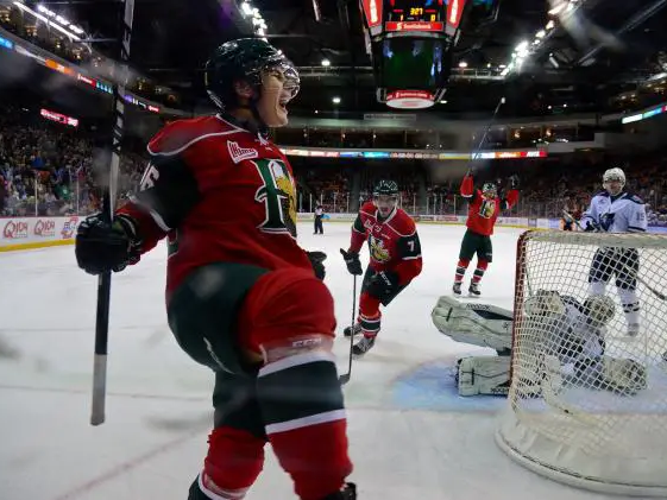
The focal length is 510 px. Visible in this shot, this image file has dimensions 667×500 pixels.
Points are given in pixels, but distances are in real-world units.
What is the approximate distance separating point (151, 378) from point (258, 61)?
2170 mm

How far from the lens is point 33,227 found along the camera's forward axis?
9.73m

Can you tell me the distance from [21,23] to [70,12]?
1627 mm

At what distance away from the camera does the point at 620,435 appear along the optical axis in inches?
75.3

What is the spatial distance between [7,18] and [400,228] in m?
13.9

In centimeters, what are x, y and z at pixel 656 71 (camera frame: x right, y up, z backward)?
(1299, 717, -2020)

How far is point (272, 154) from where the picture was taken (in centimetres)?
115

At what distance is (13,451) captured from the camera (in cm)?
187

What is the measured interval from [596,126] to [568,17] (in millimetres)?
12666

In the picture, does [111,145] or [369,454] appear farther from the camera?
[369,454]

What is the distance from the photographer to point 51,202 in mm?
10355

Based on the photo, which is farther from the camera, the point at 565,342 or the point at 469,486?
the point at 565,342

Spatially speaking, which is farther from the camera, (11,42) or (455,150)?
(455,150)

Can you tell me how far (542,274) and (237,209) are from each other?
157 cm

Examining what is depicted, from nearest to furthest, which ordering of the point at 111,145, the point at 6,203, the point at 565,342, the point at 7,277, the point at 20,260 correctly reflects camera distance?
the point at 111,145, the point at 565,342, the point at 7,277, the point at 20,260, the point at 6,203

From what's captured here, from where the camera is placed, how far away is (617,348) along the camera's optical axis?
94.3 inches

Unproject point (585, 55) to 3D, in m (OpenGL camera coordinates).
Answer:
(9.49, 7.34, -19.00)

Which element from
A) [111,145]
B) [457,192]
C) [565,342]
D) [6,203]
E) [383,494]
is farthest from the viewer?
[457,192]

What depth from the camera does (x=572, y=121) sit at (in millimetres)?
25920

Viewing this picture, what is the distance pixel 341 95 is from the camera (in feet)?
93.2

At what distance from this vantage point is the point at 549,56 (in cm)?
1978

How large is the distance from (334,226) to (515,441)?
55.2 ft

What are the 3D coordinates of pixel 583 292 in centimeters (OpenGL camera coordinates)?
(121, -21, -245)
